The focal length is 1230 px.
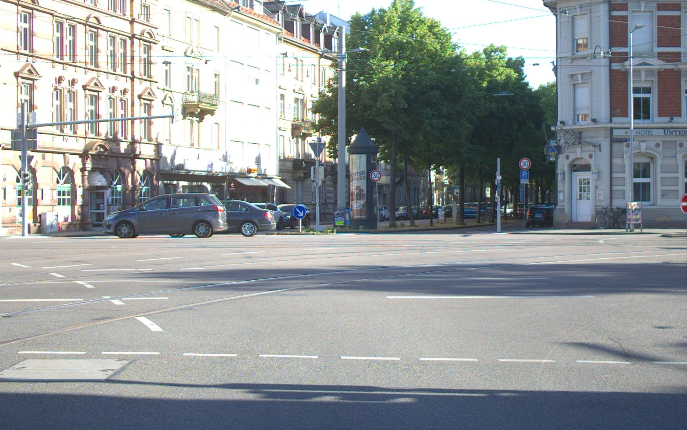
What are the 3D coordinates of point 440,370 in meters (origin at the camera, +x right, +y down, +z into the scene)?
(0.84, 1.34, 10.31)

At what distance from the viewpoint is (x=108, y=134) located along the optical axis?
2717 inches

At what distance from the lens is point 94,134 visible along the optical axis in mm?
67644

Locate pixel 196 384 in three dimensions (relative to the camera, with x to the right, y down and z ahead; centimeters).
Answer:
(-111, 132, 938)

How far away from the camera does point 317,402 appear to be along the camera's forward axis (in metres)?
8.74

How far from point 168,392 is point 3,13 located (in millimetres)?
53154

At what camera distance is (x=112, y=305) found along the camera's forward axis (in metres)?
15.4

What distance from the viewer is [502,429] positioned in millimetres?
7861

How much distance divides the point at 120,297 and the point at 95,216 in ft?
171

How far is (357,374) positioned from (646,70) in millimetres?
50105

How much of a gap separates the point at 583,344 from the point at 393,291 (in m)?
5.85

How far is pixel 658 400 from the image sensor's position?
9.01 meters

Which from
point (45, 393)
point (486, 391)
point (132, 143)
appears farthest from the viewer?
point (132, 143)

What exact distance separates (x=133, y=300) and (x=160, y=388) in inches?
287

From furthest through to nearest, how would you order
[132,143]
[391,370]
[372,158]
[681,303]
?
[132,143] > [372,158] > [681,303] > [391,370]

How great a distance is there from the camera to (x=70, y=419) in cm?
793

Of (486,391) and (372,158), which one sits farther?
(372,158)

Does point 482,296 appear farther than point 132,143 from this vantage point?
No

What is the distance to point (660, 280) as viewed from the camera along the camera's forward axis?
2045 centimetres

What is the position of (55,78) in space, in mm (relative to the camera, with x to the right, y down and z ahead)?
(-14771, -6786, 63447)

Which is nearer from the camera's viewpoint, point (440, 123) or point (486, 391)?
point (486, 391)

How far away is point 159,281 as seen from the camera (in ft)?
64.1

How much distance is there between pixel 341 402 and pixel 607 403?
1.95 metres
